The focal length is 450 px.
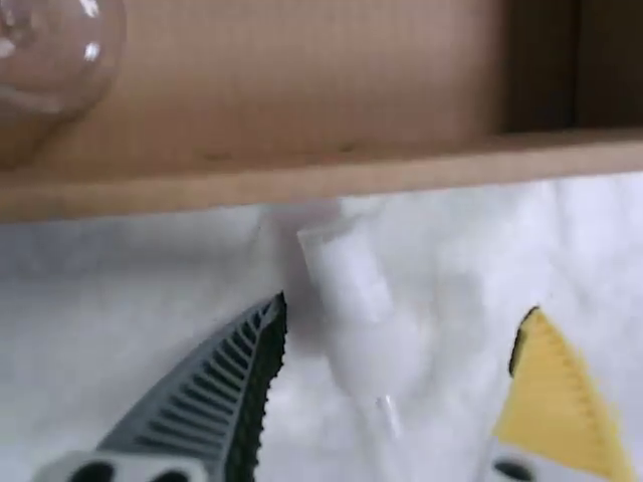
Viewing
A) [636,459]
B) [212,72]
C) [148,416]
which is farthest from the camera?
[636,459]

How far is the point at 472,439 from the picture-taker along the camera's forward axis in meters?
0.144

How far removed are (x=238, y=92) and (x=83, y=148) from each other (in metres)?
0.043

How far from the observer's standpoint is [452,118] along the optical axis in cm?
12.8

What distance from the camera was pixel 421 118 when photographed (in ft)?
0.417

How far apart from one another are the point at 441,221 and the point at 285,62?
6.3 centimetres

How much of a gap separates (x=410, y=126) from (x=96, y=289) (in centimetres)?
9.8

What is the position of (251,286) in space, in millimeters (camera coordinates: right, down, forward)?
(-21, 12, 130)

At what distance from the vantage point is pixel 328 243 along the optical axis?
0.121m

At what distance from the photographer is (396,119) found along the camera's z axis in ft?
0.415

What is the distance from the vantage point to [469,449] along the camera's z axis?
144 millimetres

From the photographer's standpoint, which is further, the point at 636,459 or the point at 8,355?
the point at 636,459

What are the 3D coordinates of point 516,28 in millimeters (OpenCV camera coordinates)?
(54, -60, 127)

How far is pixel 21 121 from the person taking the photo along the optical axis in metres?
0.117

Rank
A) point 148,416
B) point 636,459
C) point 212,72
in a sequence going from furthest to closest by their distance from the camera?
point 636,459, point 212,72, point 148,416

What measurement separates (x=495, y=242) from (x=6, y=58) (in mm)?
139

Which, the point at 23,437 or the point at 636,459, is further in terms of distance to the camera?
the point at 636,459

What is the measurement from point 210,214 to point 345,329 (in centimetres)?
5.0

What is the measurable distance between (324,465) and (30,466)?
85 mm

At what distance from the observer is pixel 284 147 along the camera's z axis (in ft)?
0.406

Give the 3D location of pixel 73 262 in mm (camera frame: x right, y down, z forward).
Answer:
(-68, 5, 124)

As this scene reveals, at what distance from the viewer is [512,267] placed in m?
0.138

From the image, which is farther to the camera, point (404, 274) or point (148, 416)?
point (404, 274)
